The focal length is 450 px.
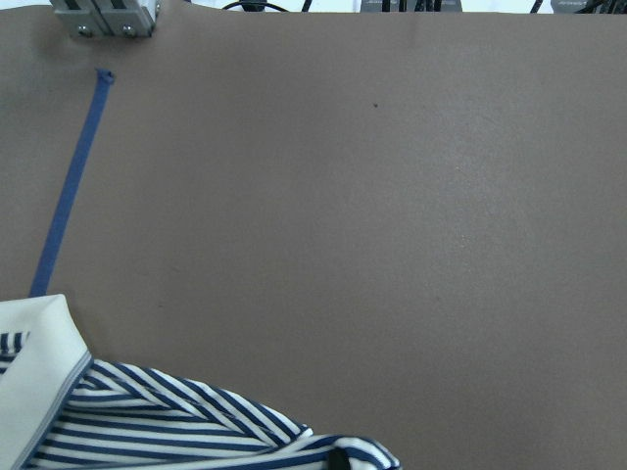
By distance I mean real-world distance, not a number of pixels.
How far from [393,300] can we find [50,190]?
22.1 cm

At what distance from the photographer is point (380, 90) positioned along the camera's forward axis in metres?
0.29

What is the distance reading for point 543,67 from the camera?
0.950ft

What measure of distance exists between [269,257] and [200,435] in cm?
9.7

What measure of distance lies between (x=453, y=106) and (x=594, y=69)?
0.308ft

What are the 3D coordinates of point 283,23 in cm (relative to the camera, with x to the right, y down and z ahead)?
(-2.2, -14.8, 31.8)

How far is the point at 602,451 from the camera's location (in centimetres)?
20.9

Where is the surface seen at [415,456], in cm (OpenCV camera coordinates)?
(4.8, 10.6, 21.4)

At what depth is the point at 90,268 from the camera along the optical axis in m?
0.26

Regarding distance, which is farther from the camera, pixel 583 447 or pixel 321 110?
pixel 321 110

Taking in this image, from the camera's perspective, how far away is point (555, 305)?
0.772ft

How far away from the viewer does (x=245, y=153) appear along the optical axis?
283 mm

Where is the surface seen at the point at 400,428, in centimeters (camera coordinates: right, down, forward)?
(4.1, 9.4, 21.9)

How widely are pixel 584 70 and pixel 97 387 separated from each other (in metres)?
0.34

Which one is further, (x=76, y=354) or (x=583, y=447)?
(x=76, y=354)

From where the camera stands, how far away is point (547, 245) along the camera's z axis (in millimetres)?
247

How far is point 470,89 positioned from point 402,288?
139mm

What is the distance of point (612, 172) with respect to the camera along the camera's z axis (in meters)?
0.26

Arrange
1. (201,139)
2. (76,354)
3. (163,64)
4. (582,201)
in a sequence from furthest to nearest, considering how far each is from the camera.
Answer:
(163,64), (201,139), (582,201), (76,354)

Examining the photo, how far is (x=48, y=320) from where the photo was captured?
0.24 metres

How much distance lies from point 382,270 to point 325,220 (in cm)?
4.4

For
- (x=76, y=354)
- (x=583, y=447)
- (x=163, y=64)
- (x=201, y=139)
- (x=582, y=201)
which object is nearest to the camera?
(x=583, y=447)

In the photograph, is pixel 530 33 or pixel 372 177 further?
pixel 530 33
